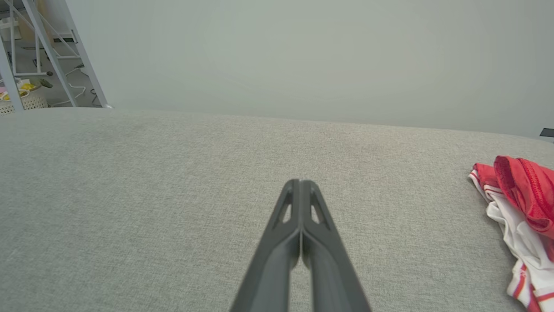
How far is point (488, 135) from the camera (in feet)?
1.358

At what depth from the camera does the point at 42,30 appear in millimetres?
1277

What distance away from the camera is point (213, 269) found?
228mm

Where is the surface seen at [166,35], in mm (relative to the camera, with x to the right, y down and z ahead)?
(-265, -289, 671)

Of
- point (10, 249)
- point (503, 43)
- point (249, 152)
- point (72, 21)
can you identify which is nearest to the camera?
point (10, 249)

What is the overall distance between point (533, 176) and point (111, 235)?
15.76 inches

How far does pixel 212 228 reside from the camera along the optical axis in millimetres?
262

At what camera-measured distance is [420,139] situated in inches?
15.78

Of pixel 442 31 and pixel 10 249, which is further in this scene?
pixel 442 31

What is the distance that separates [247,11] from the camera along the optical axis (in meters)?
0.587

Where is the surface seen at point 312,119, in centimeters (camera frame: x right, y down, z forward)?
(9.0, -9.3, 68.8)

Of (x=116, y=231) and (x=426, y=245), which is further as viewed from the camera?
(x=116, y=231)

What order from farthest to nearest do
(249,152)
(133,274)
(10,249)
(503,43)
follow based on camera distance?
(503,43) → (249,152) → (10,249) → (133,274)

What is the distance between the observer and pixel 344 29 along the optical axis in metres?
0.554

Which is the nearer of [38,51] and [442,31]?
[442,31]

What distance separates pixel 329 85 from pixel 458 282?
498mm

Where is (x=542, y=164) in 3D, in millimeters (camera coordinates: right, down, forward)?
(357, 11, 341)

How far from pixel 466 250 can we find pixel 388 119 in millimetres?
450

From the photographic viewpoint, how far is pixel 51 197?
310 millimetres

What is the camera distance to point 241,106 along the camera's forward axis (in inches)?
28.55

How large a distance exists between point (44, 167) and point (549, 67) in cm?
85.8

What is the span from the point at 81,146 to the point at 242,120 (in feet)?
0.784

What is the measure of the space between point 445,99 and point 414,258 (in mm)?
478
